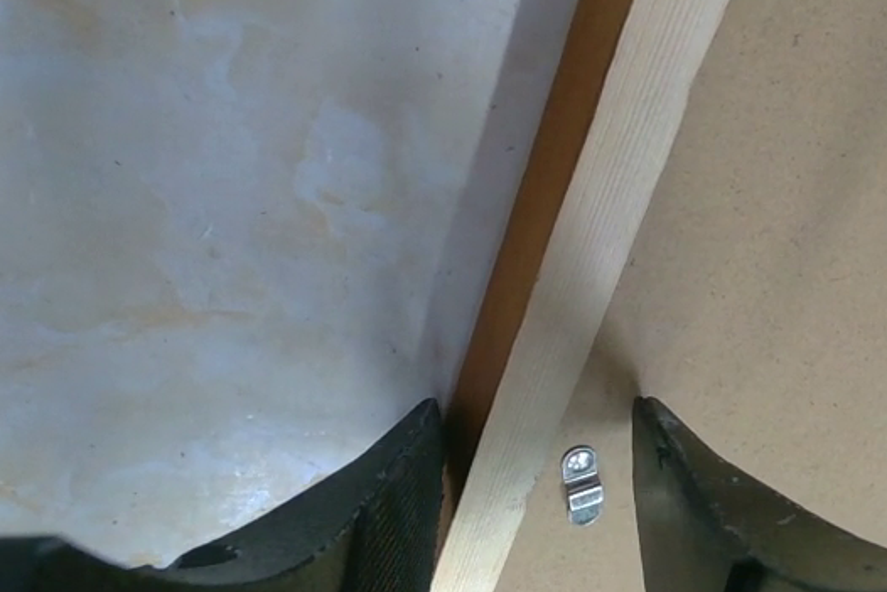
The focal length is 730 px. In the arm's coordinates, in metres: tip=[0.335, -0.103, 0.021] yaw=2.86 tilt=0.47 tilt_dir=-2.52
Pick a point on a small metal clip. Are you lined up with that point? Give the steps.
Small metal clip: pixel (577, 464)
Going straight down, the gripper lands at: (538, 416)
Gap right in the image ≈ 0.010 m
Gap up in the image ≈ -0.018 m
Image right, in the arm's axes = (cos(yaw), sin(yaw)) = (cos(2.86), sin(2.86)) = (-0.961, 0.278)
Image up, in the arm's axes = (-sin(yaw), cos(yaw)) = (-0.278, -0.961)
Move = gap right × image right + gap up × image up = 0.010 × (-0.961, 0.278) + (-0.018) × (-0.278, -0.961) = (-0.005, 0.020) m
New position = tip + move = (0.335, -0.103) + (-0.005, 0.020) = (0.330, -0.083) m
Distance to move = √((-0.005)² + 0.020²) = 0.021 m
Lined up (within 0.02 m)? 0.021 ≥ 0.02, so no
